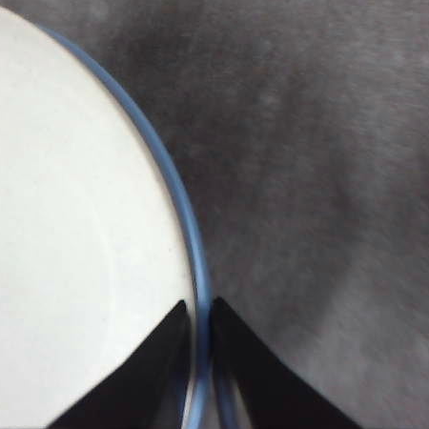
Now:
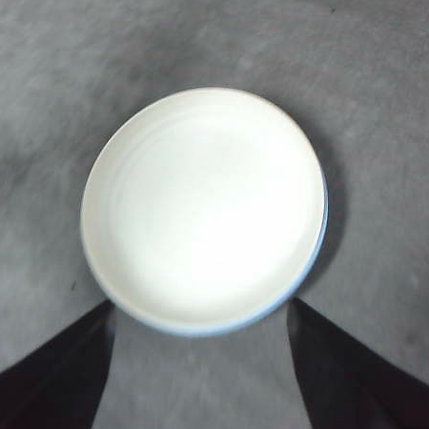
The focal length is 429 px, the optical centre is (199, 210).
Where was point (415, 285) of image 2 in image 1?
[424, 356]
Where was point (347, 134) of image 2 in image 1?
[266, 104]
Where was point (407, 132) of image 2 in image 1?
[361, 78]
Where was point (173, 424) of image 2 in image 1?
out of view
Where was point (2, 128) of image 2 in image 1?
out of view
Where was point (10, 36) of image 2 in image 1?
out of view
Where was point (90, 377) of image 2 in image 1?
on the gripper
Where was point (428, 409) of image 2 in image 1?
on the gripper
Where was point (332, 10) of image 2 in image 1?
out of view
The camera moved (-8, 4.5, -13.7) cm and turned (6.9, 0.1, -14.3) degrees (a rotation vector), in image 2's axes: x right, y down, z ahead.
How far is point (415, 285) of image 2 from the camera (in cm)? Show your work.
Same point in image 1: (424, 356)
Lens distortion: small
Corrected for the turn = (424, 356) rotated by (-6.9, -0.1, 14.3) degrees = (384, 471)
Shift in y = 471 - 285 = 186 px
Pixels from centre = 471 - 210 = 261 px
Depth = (focal length * move down - pixels from centre * move ahead) / shift = (429 * 4.5 - 261 * (-13.7)) / 186 = (1930.5 - (-3575.7)) / 186 = 5506.2 / 186 = 29.6 cm
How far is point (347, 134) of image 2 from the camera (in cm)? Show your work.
Same point in image 1: (266, 104)
Lens distortion: small
Corrected for the turn = (266, 104) rotated by (-6.9, -0.1, 14.3) degrees = (281, 176)
Shift in x = 281 - 347 = -66 px
Pixels from centre = 281 - 199 = 82 px
Depth = (focal length * move right - pixels from centre * move ahead) / shift = (429 * (-8) - 82 * (-13.7)) / (-66) = (-3432 - (-1123.4)) / (-66) = -2308.6 / (-66) = 35.0 cm
